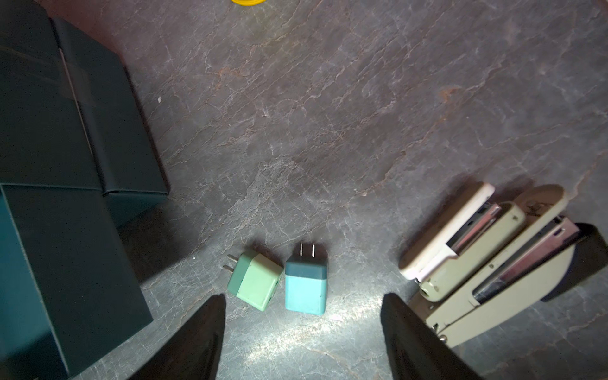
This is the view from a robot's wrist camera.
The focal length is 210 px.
the spot at pixel (398,312) distance from lens = 3.2 in.
camera depth of the teal-blue plug at (306,285) = 8.0 in.
relative depth the spot at pixel (428,89) wrt the spot at pixel (411,362) = 5.7 in.
the spot at pixel (367,326) or the spot at pixel (214,181) farther away = The spot at pixel (214,181).
